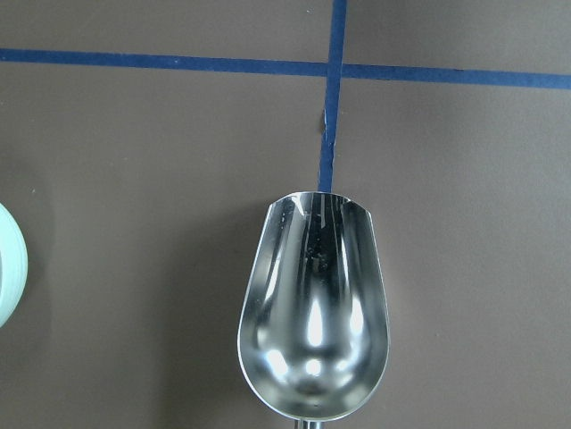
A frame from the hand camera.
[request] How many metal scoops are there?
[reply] There is one metal scoop.
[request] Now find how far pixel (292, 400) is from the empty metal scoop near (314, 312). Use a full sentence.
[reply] The 3D distance between the empty metal scoop near (314, 312) and pixel (292, 400) comes to 5.8 centimetres.
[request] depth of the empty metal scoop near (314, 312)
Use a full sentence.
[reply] From the lens, the empty metal scoop near (314, 312) is about 27.6 centimetres away.
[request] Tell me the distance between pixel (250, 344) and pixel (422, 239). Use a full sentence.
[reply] A string stretched from pixel (250, 344) to pixel (422, 239) would measure 14.0 centimetres.
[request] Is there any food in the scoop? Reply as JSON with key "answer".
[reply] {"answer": "no"}
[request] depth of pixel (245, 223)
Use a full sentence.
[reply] The camera is separated from pixel (245, 223) by 30.5 centimetres.
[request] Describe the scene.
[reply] A shiny, empty metal scoop is seen above a plain grey-brown surface marked with crossing blue lines. Part of a pale, rounded object shows at the left edge.
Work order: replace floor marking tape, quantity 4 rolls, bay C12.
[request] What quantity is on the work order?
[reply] 4 rolls
